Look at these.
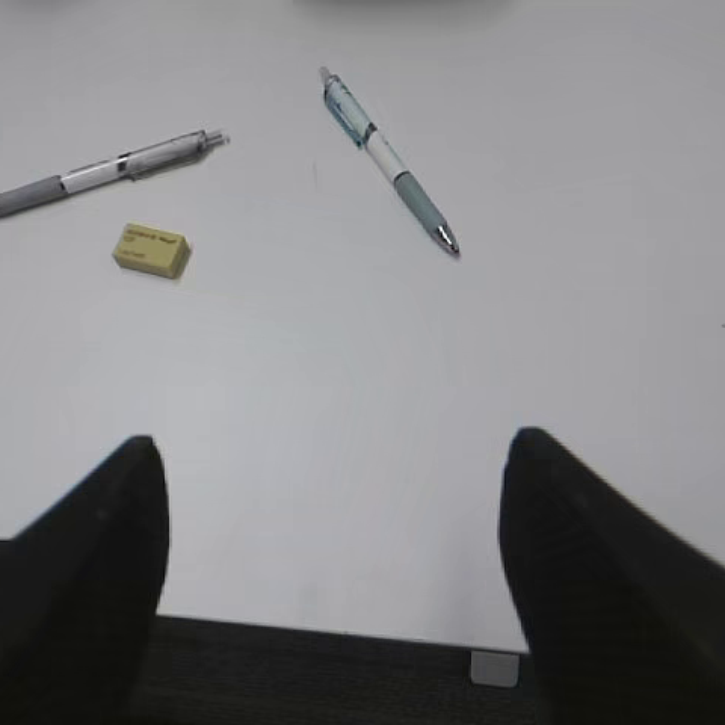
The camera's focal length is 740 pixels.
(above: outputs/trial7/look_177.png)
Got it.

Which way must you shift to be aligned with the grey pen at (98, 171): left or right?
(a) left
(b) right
(a)

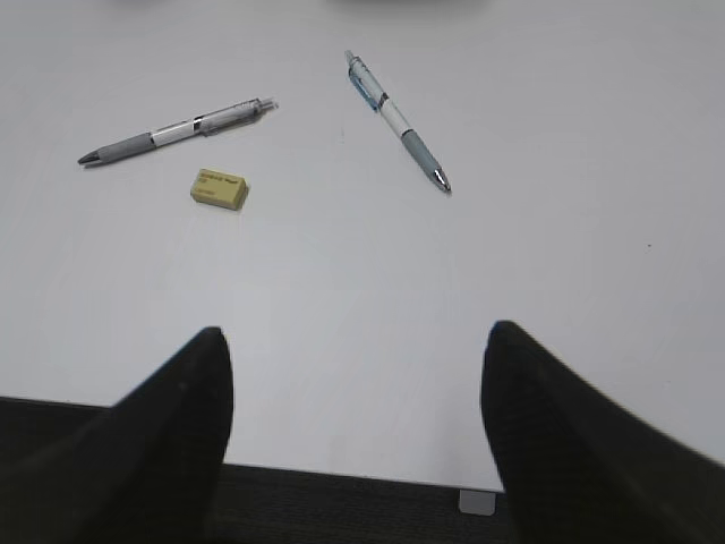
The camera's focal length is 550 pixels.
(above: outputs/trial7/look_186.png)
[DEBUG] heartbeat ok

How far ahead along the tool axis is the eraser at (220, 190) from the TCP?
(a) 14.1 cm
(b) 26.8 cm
(b)

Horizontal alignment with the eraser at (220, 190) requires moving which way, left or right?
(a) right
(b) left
(b)

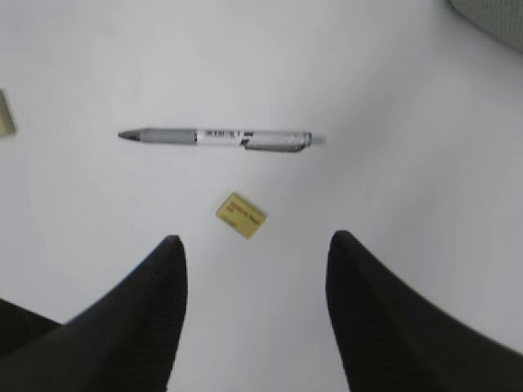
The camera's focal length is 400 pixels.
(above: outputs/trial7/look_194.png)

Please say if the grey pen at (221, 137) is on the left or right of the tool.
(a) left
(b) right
(a)

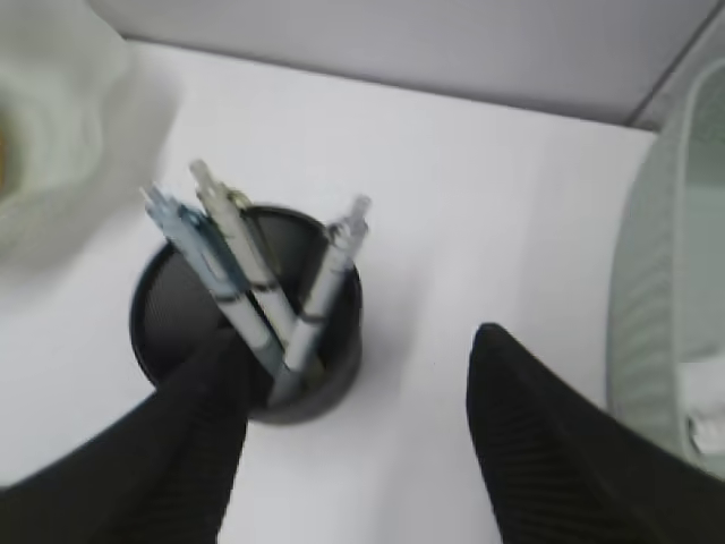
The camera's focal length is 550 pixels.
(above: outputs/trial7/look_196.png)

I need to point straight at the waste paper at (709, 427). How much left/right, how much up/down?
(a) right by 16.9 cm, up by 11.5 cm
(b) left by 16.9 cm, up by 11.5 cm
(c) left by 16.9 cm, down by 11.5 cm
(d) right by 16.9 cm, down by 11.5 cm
(d)

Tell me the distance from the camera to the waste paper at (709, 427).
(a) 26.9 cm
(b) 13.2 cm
(a)

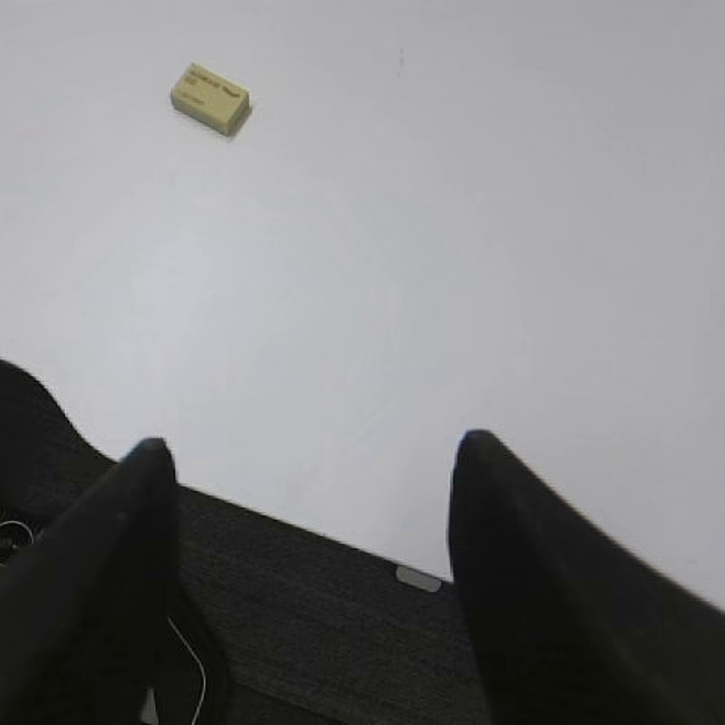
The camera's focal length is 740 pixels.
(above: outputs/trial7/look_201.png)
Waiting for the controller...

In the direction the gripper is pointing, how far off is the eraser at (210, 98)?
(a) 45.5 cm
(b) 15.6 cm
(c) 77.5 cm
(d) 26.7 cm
(d)

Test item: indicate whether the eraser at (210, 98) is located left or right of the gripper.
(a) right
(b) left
(b)

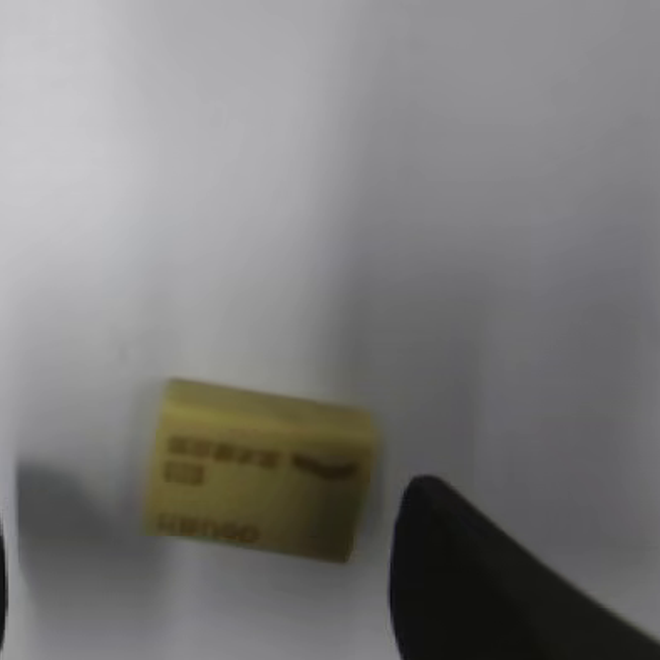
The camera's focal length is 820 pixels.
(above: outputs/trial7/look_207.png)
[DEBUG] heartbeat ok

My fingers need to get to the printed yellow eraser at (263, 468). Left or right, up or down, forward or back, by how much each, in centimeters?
Right by 0.8 cm, up by 1.4 cm, back by 0.2 cm.

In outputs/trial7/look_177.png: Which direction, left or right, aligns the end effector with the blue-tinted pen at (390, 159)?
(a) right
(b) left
(a)

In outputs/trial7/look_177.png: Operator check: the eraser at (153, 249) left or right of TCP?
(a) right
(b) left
(b)

